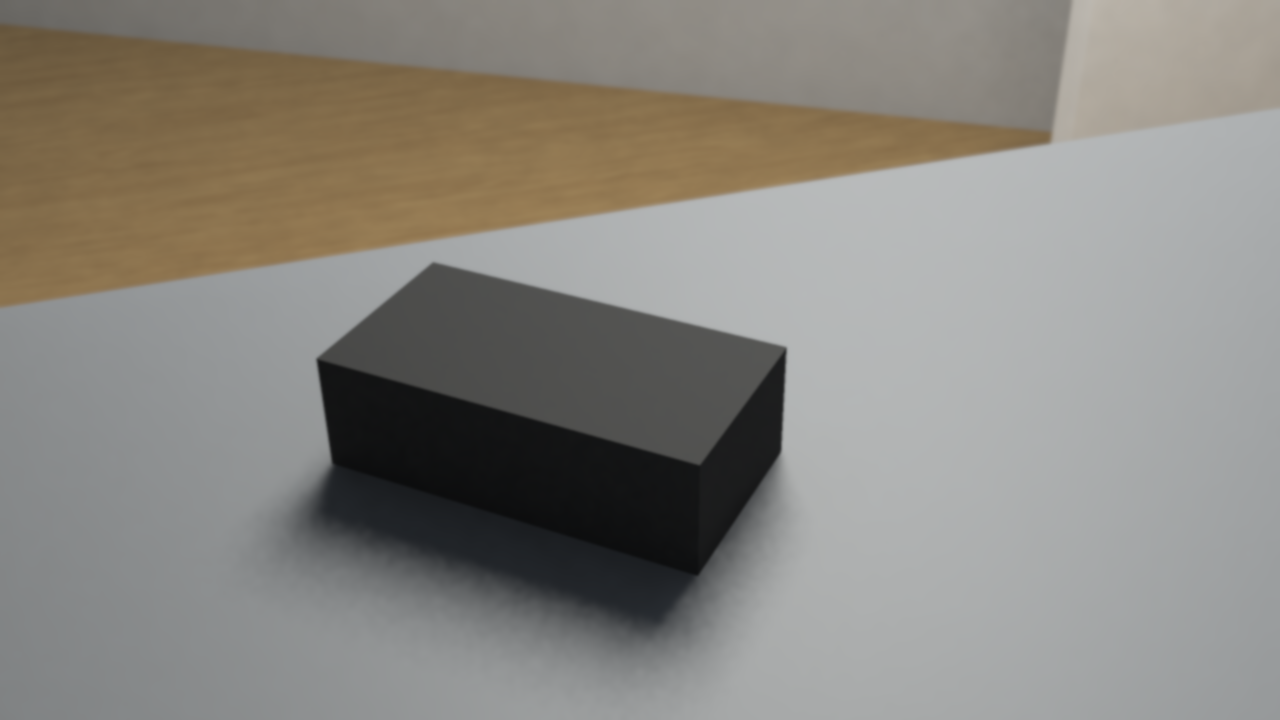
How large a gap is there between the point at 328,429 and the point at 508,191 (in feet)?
7.243

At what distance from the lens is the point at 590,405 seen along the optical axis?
24.4 cm

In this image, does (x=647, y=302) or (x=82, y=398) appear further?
(x=647, y=302)

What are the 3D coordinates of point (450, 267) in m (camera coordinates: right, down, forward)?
(-0.036, -0.017, 0.283)

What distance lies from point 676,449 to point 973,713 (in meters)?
0.059

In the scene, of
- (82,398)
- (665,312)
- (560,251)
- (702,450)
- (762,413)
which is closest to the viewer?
(702,450)

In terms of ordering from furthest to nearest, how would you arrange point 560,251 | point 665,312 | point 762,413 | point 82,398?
point 560,251, point 665,312, point 82,398, point 762,413

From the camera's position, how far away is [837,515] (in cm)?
25.5

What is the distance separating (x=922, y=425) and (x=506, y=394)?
0.080 m

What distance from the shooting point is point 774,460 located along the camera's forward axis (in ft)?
0.877

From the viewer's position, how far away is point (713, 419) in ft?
0.789

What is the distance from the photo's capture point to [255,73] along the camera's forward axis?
288.1 cm

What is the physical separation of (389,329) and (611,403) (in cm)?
4.6

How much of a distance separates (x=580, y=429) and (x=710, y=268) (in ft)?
0.318

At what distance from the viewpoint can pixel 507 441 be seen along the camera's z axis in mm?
246

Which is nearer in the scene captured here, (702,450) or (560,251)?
(702,450)

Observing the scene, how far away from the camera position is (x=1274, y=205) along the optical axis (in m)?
0.350

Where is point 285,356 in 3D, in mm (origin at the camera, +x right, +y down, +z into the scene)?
(-70, -1, 299)

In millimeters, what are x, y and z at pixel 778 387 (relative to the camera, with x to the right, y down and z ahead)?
(24, 5, 259)

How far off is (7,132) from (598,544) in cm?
269.1

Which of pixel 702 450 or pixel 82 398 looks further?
pixel 82 398

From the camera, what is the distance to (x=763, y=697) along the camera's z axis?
220mm

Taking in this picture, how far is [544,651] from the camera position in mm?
228
